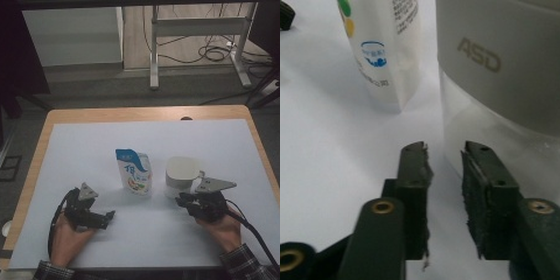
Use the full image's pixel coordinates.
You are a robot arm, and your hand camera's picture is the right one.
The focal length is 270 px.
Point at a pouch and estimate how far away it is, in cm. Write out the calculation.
Location: (386, 50)
Opposite edges: (353, 55), (419, 55)
Span in the image = 419 − 353 = 66 px
Physical span ≈ 4.2 cm
Distance = focal length × physical span / span in the image = 270 × 4.2 / 66 = 17.2 cm
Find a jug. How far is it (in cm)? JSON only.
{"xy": [555, 68], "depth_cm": 7.9}
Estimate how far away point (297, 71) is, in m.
0.233
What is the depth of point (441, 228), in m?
0.137
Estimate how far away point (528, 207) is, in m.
0.071
